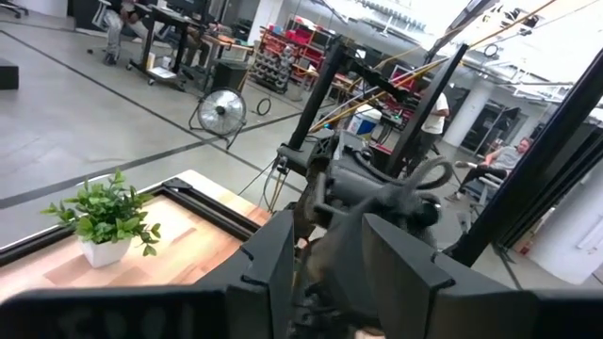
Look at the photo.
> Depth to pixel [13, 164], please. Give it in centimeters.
Roughly 190.9 cm from the viewpoint.
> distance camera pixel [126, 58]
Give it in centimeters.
Depth: 436.7 cm.
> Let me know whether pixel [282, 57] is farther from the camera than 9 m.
No.
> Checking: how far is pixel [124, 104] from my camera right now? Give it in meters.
3.268 m or so.
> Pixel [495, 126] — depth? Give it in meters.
Somewhere near 4.332 m.
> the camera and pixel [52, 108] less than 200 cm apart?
No.
